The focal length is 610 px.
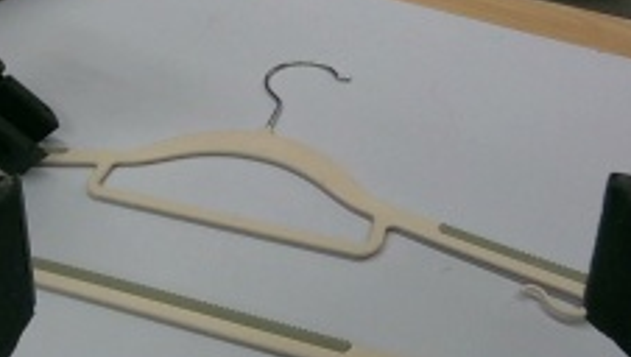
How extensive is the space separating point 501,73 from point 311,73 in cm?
11.8

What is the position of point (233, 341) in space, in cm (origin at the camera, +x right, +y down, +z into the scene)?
(-3.3, 6.5, 24.3)

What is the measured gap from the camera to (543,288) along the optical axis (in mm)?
267

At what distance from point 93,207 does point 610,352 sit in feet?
0.77

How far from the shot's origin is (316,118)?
354mm

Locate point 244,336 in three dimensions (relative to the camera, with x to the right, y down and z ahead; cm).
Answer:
(-2.9, 6.3, 24.5)

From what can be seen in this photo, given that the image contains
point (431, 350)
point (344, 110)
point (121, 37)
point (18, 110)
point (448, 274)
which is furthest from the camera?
point (121, 37)

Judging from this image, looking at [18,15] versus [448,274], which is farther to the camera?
[18,15]

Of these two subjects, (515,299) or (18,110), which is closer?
(515,299)

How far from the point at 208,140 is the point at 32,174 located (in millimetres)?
97

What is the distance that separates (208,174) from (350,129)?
0.281 ft

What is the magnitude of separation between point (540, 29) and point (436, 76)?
0.436 ft

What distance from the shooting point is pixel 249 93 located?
37.3 centimetres

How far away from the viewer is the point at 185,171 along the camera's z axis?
319mm

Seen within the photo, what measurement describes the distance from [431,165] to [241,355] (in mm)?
145

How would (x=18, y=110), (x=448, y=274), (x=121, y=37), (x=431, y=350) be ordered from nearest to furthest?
(x=431, y=350) < (x=448, y=274) < (x=18, y=110) < (x=121, y=37)

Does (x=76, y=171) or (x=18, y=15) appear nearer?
(x=76, y=171)

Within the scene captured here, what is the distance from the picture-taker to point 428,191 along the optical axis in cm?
31.1

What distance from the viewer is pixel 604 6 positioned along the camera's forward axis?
5.677 ft

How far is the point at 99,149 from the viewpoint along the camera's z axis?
33.2 cm

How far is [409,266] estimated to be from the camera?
10.85 inches

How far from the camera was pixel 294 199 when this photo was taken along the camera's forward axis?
1.000 feet

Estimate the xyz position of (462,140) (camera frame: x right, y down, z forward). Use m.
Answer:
(0.079, -0.021, 0.341)
